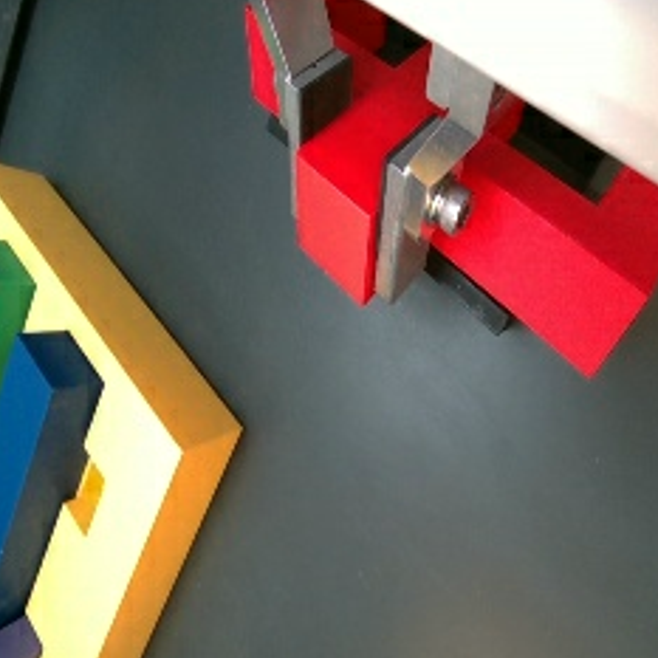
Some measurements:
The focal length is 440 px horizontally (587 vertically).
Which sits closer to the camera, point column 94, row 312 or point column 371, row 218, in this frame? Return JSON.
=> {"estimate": "point column 371, row 218"}
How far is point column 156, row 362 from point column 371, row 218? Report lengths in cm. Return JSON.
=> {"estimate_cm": 17.3}
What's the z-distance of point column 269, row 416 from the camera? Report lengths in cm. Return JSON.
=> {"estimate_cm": 25.9}
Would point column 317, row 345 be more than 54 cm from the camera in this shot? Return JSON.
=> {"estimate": false}
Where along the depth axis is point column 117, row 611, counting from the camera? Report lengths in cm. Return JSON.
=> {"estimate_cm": 24.1}
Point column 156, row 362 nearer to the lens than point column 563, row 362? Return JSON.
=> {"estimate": false}
